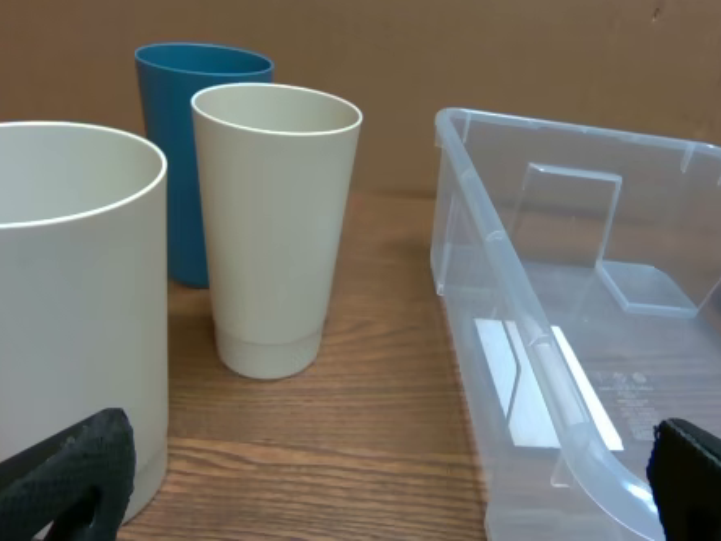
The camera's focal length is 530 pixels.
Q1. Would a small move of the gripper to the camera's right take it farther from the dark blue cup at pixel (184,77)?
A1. Yes.

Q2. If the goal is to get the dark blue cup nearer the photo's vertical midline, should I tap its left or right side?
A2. Left.

